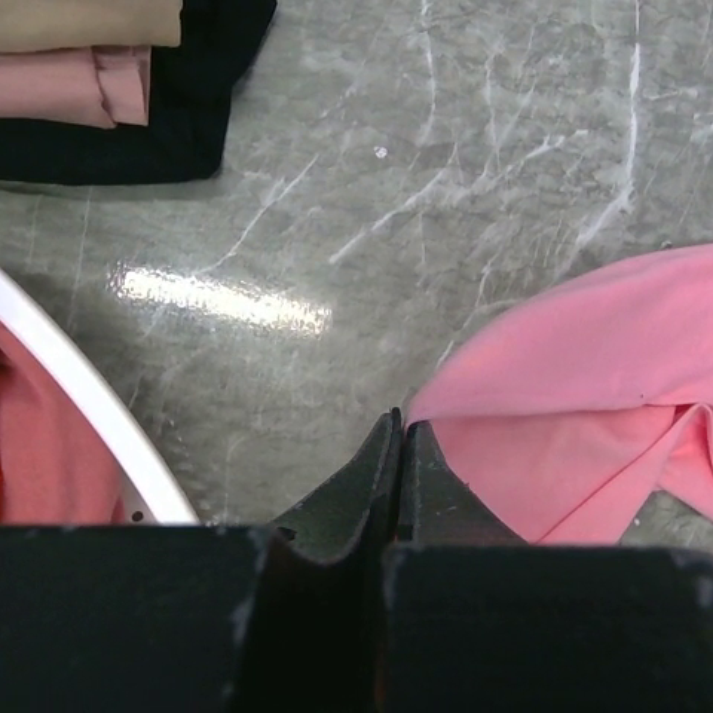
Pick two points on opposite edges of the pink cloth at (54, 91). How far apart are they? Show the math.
Physical span ≈ 2.7 cm
Edge pixels: (54, 51), (54, 121)
Span in pixels = 121 − 51 = 70 px
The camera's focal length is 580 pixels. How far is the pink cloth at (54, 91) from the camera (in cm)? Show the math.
Distance from the camera = focal length × physical span ÷ span in pixels = 580 × 2.7 ÷ 70 = 22.4 cm
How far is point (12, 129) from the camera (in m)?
0.25
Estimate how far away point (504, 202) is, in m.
0.33
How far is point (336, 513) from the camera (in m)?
0.09
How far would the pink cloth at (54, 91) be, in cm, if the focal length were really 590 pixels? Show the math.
Distance from the camera = focal length × physical span ÷ span in pixels = 590 × 2.7 ÷ 70 = 22.8 cm
